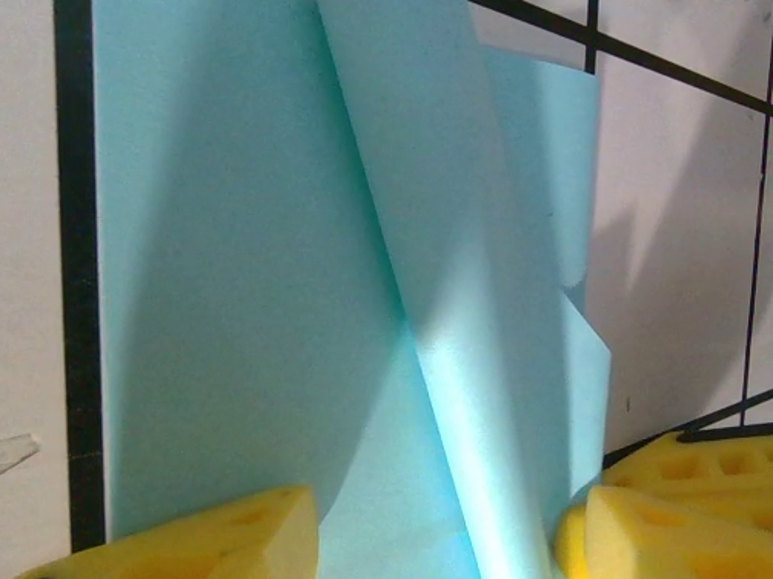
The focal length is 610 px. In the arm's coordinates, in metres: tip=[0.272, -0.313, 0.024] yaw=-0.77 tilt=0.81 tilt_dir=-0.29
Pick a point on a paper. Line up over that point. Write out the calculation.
Paper: at (226, 229)
Spot straight below the gripper: (379, 481)
Offset right in the image ≈ -0.025 m
Offset up in the image ≈ 0.044 m
Image right, in the arm's axes = (cos(yaw), sin(yaw)) = (cos(-0.77), sin(-0.77)) = (0.718, -0.696)
Image up, in the arm's axes = (-sin(yaw), cos(yaw)) = (0.696, 0.718)
Move = offset right · image right + offset up · image up = -0.025 · (0.718, -0.696) + 0.044 · (0.696, 0.718) = (0.013, 0.049) m
Target = tip + move = (0.272, -0.313) + (0.013, 0.049) = (0.285, -0.264) m
Length of the move = √(0.013² + 0.049²) = 0.051 m
Lined up before the move (within 0.02 m)? 0.051 ≥ 0.02, so no
